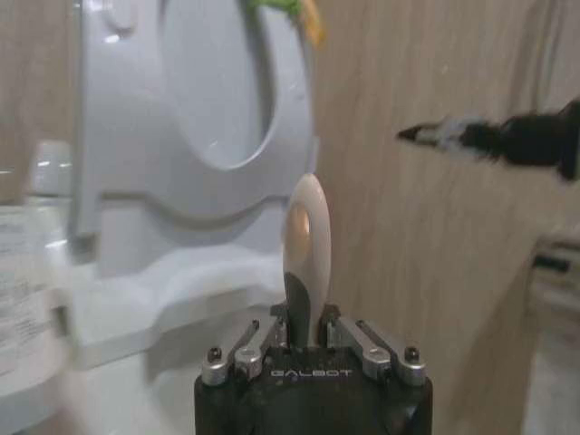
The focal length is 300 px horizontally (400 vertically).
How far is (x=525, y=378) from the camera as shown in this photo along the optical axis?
0.607 meters

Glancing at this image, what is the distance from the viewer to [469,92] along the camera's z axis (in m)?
0.661

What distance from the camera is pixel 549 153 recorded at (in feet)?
1.088

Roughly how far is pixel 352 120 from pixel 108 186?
65.4 cm

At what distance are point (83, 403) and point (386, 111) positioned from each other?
0.756 metres

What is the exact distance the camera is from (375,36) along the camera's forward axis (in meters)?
0.796

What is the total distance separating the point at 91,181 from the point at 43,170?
0.199 m

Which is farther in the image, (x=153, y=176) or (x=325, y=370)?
(x=153, y=176)

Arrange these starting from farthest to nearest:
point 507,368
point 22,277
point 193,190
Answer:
point 507,368 → point 193,190 → point 22,277

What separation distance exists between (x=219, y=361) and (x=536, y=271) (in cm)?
67.5

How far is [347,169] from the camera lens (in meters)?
0.860

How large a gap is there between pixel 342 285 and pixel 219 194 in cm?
51.5

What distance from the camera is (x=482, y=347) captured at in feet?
2.146

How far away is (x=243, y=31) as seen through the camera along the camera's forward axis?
1.724 feet

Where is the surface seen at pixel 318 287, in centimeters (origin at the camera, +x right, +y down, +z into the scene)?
(1.3, 2.6, 15.8)

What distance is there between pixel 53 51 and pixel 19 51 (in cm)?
4.9

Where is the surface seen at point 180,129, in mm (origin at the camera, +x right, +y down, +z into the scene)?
(-151, -93, 395)

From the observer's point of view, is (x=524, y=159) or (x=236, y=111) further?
(x=236, y=111)

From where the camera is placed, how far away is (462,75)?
668 mm

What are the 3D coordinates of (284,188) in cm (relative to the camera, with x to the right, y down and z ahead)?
(-1.8, -4.7, 56.3)

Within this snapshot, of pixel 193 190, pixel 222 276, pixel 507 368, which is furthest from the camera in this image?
pixel 507 368

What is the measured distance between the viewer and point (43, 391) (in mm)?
213

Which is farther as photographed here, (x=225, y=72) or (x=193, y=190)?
(x=225, y=72)
